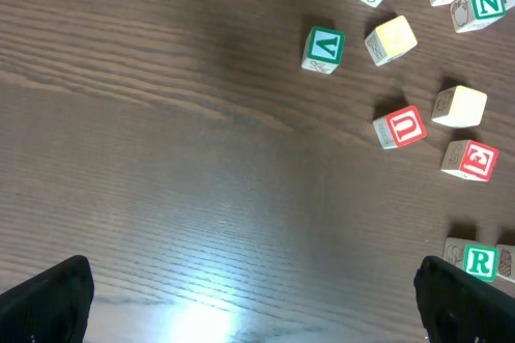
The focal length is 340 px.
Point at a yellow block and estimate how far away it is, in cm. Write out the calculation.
Location: (395, 32)
Edge pixels: (389, 22), (404, 52)
Size in pixels = √((404 − 389)² + (52 − 22)²) = 34 px
Actual size ≈ 3.0 cm
Distance = focal length × actual size / size in pixels = 340 × 3.0 / 34 = 30.0 cm
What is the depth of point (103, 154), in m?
0.321
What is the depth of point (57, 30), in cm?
32.4
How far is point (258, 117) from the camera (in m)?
0.325
